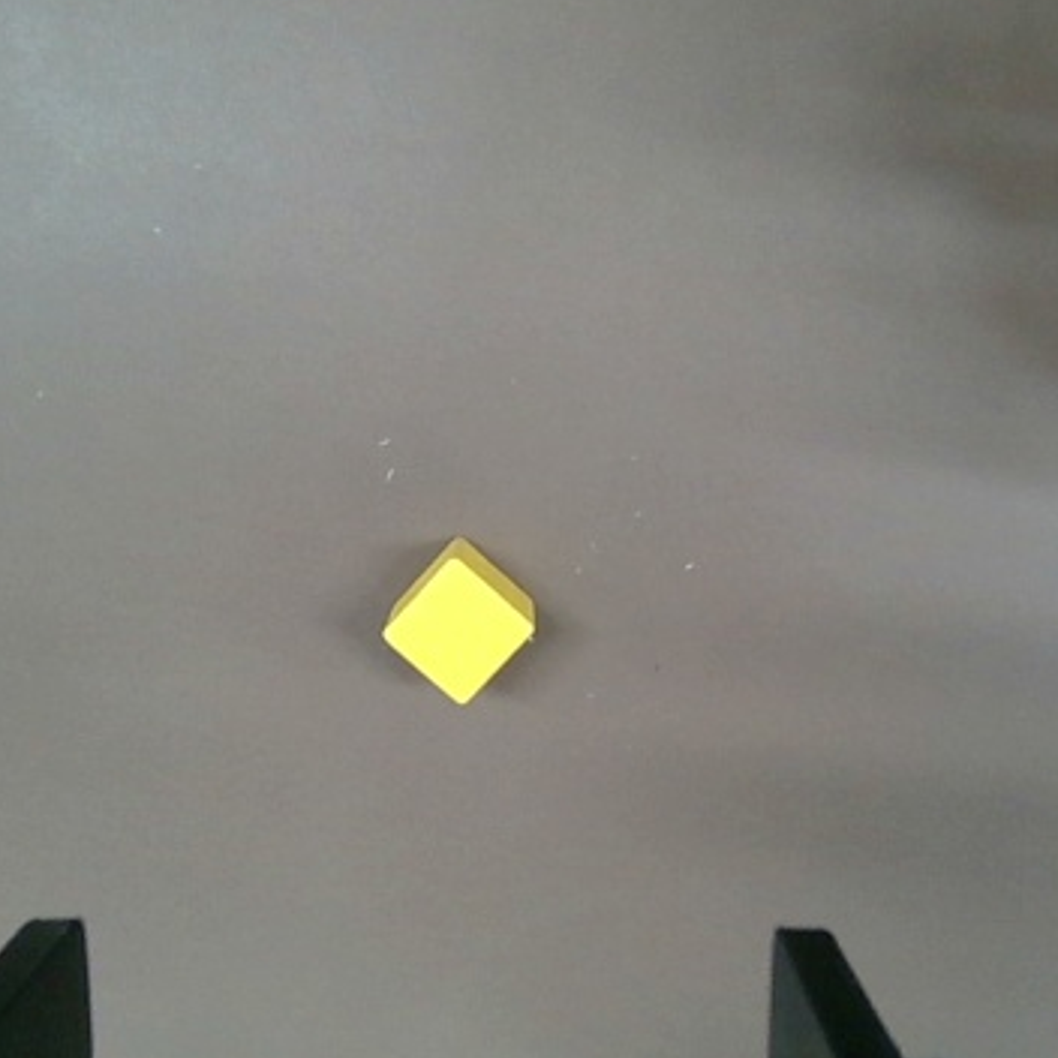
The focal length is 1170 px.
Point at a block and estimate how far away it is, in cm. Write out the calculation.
Pixel: (461, 620)
Edge pixels: (419, 579), (504, 664)
Apparent size = √((504 - 419)² + (664 - 579)²) = 120 px
Actual size ≈ 5.3 cm
Distance from the camera = focal length × actual size / apparent size = 1170 × 5.3 / 120 = 51.7 cm
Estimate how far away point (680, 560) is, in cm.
55.5
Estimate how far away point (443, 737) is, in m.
0.57
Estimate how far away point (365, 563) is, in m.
0.56
